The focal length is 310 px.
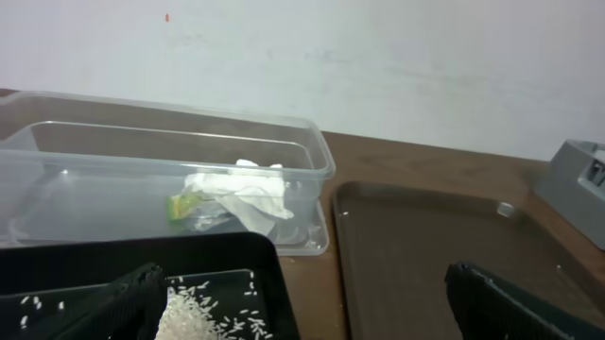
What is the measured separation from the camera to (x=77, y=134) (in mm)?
353

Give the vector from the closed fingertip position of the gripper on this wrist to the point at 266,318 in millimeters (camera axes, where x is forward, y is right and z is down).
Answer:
(160, -31, 90)

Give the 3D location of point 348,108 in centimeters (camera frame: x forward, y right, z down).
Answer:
(59.7, 8.4, -12.1)

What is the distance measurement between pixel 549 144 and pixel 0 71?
107.1 centimetres

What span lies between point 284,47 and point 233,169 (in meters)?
0.349

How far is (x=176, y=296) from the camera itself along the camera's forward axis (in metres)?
0.259

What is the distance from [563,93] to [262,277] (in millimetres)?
680

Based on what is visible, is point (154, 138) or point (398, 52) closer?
point (154, 138)

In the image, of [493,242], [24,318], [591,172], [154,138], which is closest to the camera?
[24,318]

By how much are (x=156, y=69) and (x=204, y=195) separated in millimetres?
378

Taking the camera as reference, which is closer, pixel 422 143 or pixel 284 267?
pixel 284 267

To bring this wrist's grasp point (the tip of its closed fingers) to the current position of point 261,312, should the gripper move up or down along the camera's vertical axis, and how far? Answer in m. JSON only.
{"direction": "down", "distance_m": 0.087}

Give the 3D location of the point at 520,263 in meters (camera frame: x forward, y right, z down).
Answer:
(0.369, 0.262, 0.113)

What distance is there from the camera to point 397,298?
296 mm

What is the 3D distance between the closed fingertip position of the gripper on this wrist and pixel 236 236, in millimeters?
197

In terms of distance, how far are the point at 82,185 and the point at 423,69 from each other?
548 mm

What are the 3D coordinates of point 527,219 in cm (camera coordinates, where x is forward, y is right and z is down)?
(43.8, 32.1, 7.1)

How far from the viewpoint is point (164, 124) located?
0.362m

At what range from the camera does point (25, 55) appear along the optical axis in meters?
0.523

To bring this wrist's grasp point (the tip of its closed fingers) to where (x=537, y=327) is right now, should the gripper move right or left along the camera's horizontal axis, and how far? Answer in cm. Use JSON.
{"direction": "right", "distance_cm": 4.8}

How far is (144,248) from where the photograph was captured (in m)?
0.259

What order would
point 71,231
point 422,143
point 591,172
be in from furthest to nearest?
point 422,143 → point 591,172 → point 71,231

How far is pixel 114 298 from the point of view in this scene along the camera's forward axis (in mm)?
71

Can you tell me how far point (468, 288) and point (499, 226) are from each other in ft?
1.365

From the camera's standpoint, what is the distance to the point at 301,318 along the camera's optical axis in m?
0.263

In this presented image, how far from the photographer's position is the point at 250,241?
0.284 meters

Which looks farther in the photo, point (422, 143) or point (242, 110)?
point (422, 143)
